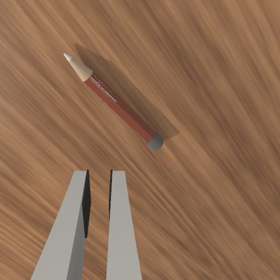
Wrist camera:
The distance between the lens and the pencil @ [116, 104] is 21.8 centimeters.
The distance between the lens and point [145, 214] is 29.7 centimeters.
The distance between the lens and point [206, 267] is 34.3 centimeters.
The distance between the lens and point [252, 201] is 28.6 centimeters.
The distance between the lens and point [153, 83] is 22.1 centimeters.
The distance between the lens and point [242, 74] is 21.8 centimeters.
